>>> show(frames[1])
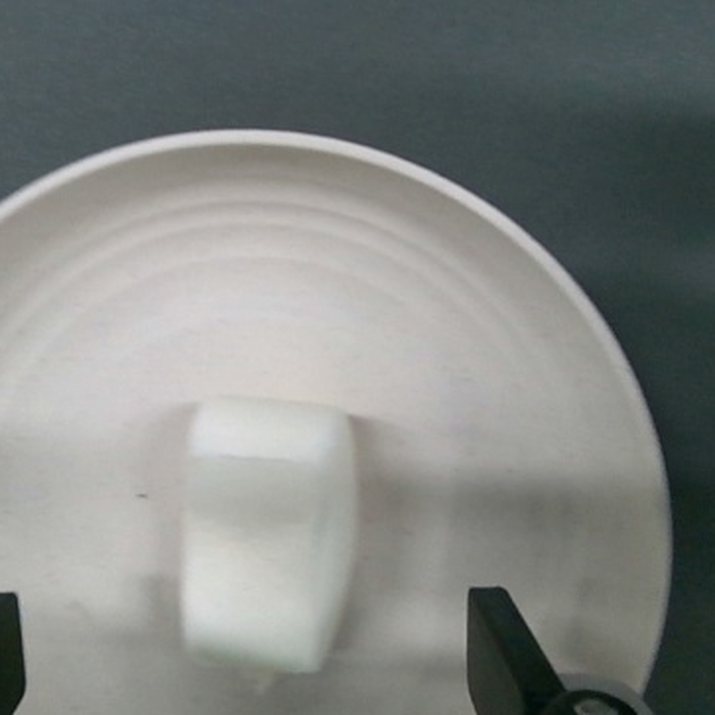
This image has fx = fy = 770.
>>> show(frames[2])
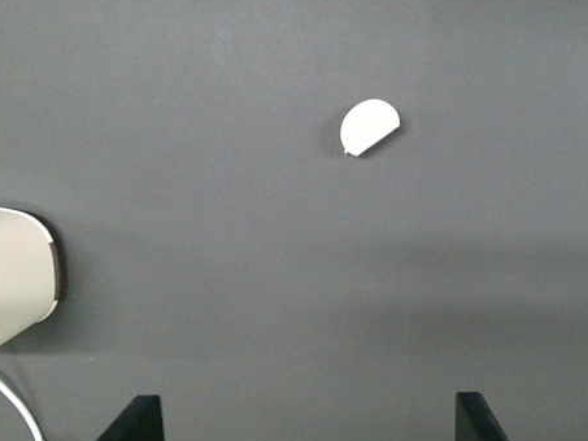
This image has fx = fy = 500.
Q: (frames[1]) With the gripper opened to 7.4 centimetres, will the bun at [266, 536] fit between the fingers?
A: yep
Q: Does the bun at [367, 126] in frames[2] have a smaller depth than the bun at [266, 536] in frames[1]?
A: nope
